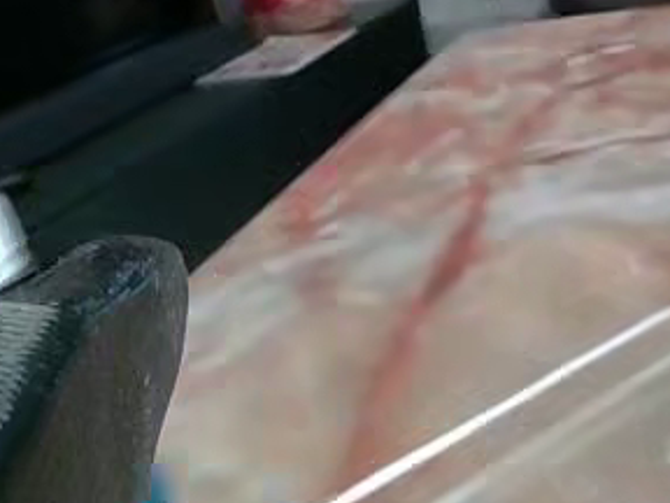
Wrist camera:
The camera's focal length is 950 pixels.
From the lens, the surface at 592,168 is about 511 millimetres away.
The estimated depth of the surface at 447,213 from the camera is 507 millimetres.
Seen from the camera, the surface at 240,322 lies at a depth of 451 millimetres.
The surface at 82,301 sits 80 millimetres from the camera.
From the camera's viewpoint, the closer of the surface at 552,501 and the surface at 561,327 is the surface at 552,501.
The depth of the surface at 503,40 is 836 millimetres.
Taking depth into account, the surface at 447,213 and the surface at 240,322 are 130 millimetres apart.
